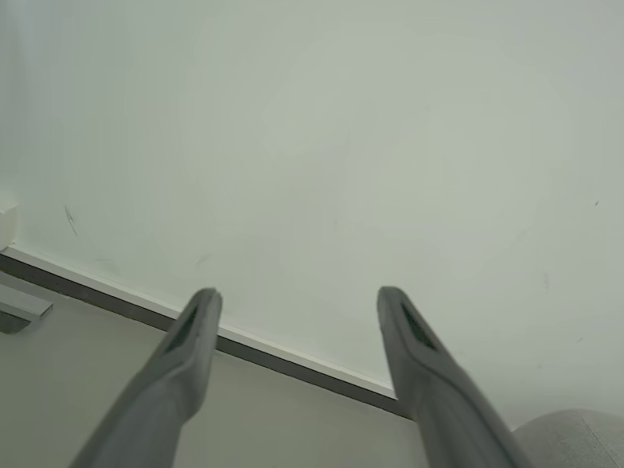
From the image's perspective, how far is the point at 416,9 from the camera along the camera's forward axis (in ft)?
1.959

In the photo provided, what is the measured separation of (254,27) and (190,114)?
0.166 m

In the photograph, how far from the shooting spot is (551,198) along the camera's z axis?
0.700m

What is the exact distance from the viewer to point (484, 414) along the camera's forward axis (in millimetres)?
67

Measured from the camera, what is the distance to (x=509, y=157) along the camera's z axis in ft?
2.218

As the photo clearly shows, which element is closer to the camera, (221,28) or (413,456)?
(221,28)

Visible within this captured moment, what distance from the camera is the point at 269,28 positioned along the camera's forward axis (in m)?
0.605

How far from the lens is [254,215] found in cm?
71.0

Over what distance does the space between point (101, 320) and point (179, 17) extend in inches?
22.50

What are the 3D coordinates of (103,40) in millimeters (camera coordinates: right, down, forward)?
(-326, -304, 605)

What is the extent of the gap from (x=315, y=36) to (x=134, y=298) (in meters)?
0.585

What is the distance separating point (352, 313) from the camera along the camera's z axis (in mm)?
788

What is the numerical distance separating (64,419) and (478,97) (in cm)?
82.2

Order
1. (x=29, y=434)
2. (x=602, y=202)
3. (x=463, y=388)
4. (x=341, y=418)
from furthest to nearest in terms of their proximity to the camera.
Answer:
(x=341, y=418)
(x=602, y=202)
(x=29, y=434)
(x=463, y=388)

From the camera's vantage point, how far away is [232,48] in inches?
24.14

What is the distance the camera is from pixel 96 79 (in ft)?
2.052

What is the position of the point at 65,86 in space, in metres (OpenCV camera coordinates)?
(-0.405, -0.244, 0.628)

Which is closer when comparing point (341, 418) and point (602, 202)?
point (602, 202)

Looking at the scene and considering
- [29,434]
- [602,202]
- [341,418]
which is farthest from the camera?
[341,418]

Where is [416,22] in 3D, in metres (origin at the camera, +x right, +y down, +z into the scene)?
(0.154, -0.311, 0.603)

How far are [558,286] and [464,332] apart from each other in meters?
0.196

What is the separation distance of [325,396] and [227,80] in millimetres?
660

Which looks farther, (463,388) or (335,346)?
(335,346)
